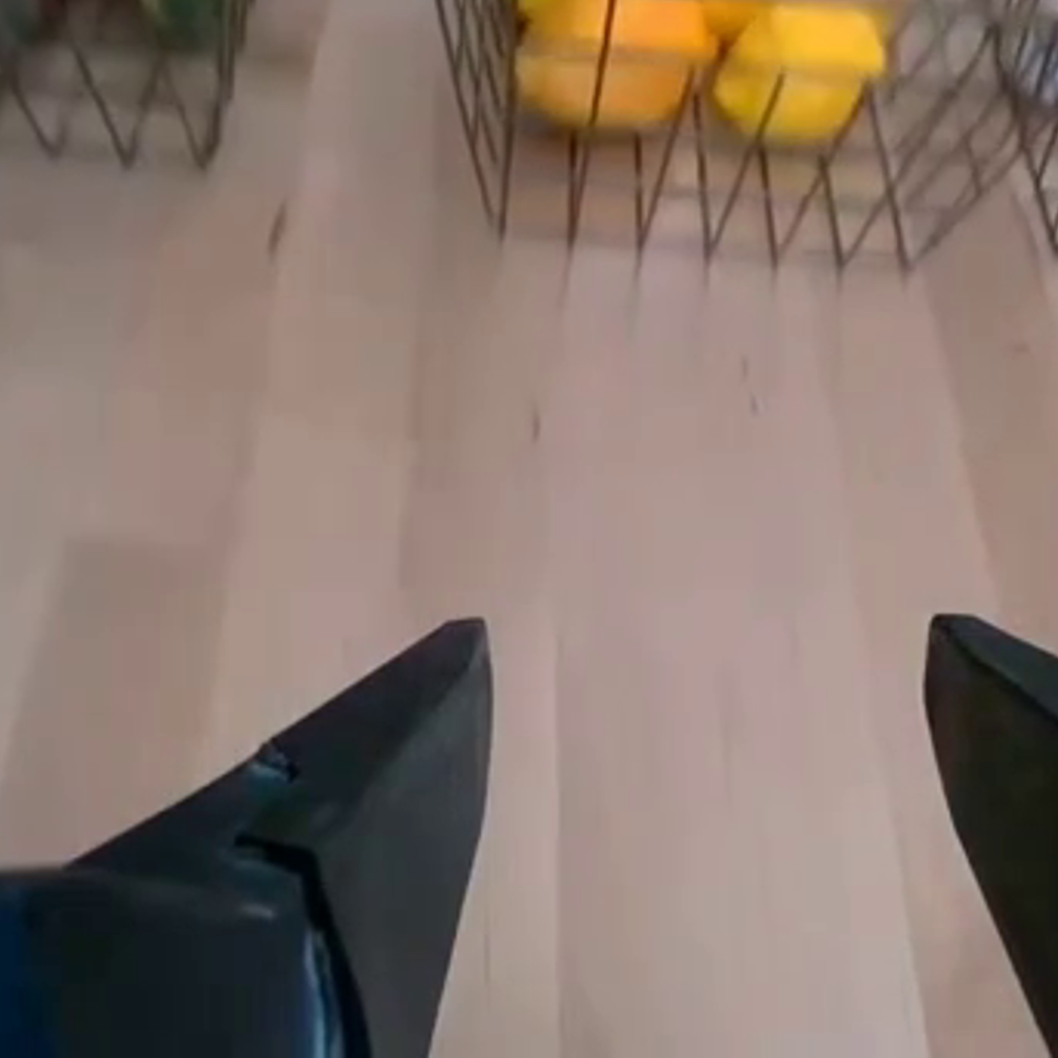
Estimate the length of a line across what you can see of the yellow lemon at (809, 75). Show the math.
Physical size ≈ 5.2 cm
Edges: (743, 30), (855, 107)
Size in pixels = sqrt((855 - 743)^2 + (107 - 30)^2) = 136 px
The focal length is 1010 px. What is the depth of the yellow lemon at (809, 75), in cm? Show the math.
Depth = focal length * physical size / size in pixels = 1010 * 5.2 / 136 = 38.6 cm
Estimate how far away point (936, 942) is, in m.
0.27
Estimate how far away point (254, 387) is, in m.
0.32
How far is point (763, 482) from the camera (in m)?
0.33
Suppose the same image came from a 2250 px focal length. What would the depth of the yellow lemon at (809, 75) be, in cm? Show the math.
Depth = focal length * physical size / size in pixels = 2250 * 5.2 / 136 = 86.0 cm
